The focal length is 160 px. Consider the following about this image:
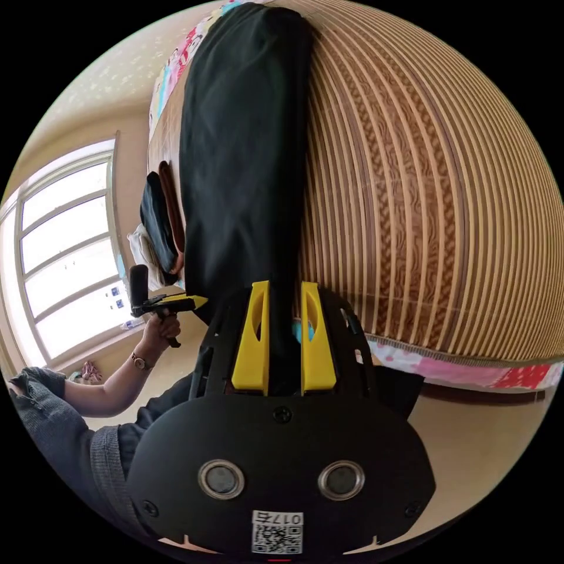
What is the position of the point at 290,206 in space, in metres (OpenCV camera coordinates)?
(0.008, -0.075, 0.140)

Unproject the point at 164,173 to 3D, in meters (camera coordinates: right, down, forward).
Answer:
(-0.360, -0.350, 0.348)

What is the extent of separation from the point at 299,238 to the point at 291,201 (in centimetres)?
3.8

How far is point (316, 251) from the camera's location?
5.95 inches

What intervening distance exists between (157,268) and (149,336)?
39.0 centimetres

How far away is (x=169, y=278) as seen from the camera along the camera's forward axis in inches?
22.97

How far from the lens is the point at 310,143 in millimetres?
111

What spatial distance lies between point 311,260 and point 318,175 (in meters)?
0.08

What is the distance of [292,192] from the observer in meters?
0.13

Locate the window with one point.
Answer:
[64, 252]

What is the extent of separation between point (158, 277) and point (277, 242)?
0.65m

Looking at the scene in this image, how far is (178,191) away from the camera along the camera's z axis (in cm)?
35.5

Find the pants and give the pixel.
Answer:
(247, 141)

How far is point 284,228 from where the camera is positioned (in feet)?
0.49

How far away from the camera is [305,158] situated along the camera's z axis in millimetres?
121

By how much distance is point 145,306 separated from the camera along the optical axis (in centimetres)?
26.9
